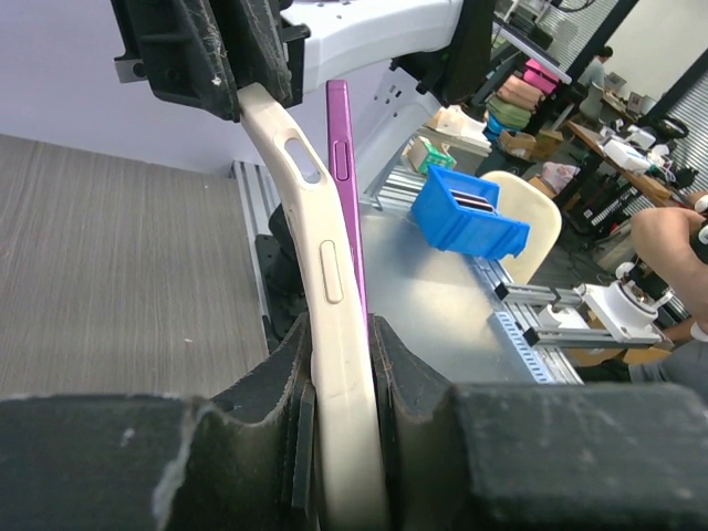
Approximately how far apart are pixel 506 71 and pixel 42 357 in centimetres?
138.1

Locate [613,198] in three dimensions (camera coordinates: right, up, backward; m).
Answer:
(2.209, 0.592, -3.680)

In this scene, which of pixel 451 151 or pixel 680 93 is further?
pixel 680 93

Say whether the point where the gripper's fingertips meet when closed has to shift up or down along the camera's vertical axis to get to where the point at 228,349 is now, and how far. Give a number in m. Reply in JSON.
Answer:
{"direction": "down", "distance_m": 0.080}

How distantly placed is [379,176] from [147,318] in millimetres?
552

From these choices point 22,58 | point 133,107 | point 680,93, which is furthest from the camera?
point 680,93

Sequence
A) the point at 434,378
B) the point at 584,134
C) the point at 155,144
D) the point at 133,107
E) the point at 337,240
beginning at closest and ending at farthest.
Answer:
the point at 434,378, the point at 337,240, the point at 133,107, the point at 155,144, the point at 584,134

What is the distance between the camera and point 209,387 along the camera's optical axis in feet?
1.58

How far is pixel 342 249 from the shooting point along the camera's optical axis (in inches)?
4.24

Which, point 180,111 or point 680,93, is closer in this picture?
point 180,111

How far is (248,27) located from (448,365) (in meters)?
0.61

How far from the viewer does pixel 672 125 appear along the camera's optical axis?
3568 mm

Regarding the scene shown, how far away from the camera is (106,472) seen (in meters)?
0.03

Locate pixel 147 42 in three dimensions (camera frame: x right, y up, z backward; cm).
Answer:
(-8.7, 9.5, -18.0)

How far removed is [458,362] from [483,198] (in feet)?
1.51

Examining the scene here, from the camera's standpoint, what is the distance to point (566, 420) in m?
0.03

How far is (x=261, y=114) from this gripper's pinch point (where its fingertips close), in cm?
7.3

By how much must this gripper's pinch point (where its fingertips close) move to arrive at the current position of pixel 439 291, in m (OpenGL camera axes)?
(0.161, -0.026, -0.659)

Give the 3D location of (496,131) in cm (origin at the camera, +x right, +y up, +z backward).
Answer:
(128.0, 124.0, -392.2)

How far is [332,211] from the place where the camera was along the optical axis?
0.374 feet

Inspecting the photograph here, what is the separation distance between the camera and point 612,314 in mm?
936

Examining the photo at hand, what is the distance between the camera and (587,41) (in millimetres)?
4122

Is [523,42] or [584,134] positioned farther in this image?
[584,134]

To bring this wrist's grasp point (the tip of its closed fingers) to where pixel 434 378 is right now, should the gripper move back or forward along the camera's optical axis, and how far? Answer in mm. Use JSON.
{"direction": "back", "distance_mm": 60}

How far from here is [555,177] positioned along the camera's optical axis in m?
3.41

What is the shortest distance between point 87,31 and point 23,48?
0.280ft

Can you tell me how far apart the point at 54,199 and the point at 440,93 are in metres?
0.51
